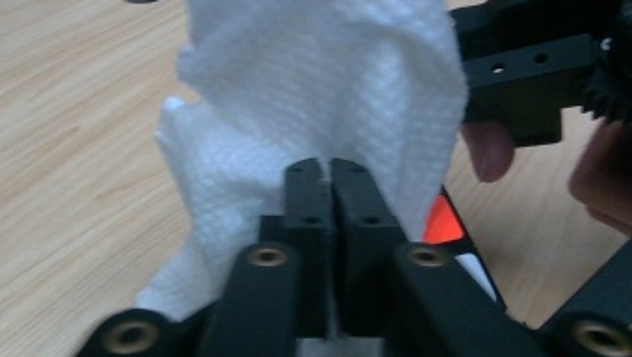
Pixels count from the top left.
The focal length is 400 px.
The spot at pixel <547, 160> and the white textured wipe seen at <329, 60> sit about 21.7 centimeters from each other.
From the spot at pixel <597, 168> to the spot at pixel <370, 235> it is 10.6 centimeters.
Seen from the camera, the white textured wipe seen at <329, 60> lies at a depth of 10.1 centimeters.
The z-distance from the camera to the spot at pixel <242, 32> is 10.6 centimeters.
